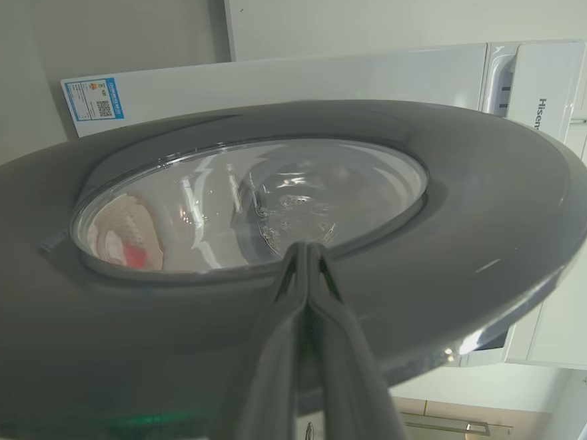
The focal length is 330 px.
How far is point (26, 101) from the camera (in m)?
0.498
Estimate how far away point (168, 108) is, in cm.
49.6
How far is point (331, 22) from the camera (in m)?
0.820
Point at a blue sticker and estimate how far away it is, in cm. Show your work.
Position in the image: (92, 94)
Edge pixels: (91, 80), (96, 119)
Span in pixels = sqrt((96 - 91)^2 + (119 - 80)^2) = 39 px
Physical span ≈ 6.0 cm
Depth = focal length * physical span / span in pixels = 330 * 6.0 / 39 = 50.8 cm
